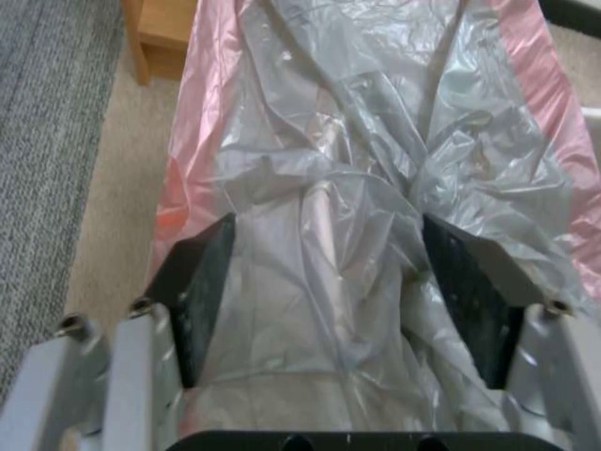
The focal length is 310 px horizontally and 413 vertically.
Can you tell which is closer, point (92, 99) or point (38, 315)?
point (38, 315)

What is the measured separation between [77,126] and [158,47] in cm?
12.7

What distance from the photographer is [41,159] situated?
362 millimetres

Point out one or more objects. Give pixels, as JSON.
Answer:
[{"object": "garbage bag", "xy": [350, 157]}]

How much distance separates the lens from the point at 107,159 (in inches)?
14.98

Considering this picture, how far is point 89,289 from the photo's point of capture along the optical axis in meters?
0.327

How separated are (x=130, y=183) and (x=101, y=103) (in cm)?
10.2

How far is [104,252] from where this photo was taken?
344 millimetres

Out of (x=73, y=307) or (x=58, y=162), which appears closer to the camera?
(x=73, y=307)

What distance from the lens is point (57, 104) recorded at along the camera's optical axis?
1.275 ft

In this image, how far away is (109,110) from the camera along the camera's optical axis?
15.82 inches

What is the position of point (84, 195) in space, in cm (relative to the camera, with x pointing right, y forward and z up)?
(-25.7, 36.1, 2.6)

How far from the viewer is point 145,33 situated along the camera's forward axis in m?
0.372

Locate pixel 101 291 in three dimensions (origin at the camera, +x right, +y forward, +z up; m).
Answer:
(-0.215, 0.329, -0.054)

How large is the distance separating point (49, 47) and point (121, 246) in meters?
0.246

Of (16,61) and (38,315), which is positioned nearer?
(38,315)

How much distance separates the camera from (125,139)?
1.295 feet

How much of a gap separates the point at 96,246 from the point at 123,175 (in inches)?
2.93
